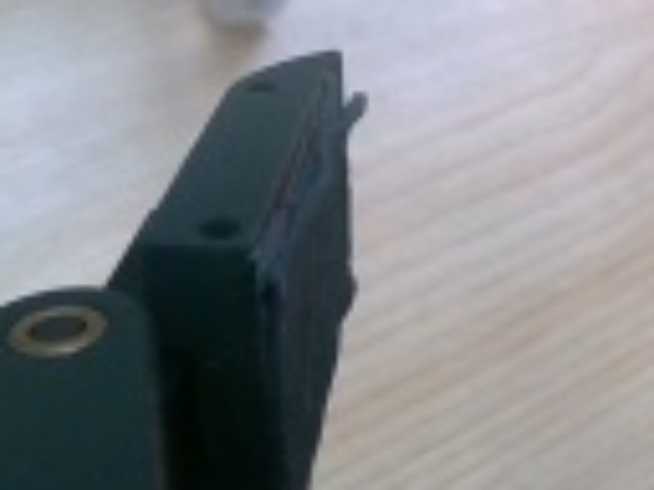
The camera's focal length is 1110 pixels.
**How far is the spot at pixel [43, 252] from where the picture was taken?**
It's about 25.1 centimetres away.

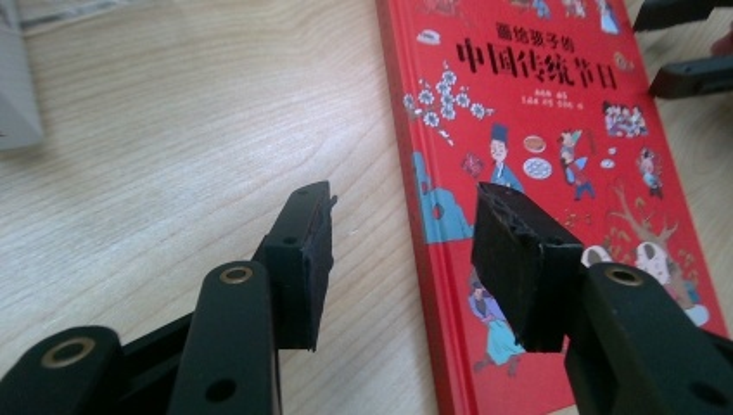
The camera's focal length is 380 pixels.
**How far is the spot at pixel [82, 388] from where the picture was taken?**
It's about 4.8 centimetres away.

